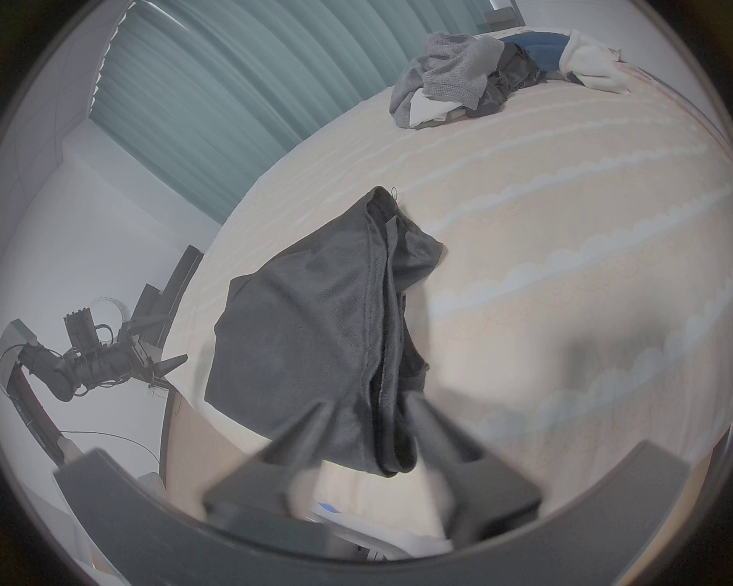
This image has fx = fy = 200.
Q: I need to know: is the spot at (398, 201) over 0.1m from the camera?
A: Yes.
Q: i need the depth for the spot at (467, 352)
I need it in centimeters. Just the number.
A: 10.1
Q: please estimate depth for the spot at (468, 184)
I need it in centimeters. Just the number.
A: 15.7
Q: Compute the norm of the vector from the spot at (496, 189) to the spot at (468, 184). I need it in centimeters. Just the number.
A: 2.8
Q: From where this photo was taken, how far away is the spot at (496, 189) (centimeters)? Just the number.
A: 13.8
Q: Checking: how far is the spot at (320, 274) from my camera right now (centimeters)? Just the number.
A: 19.1
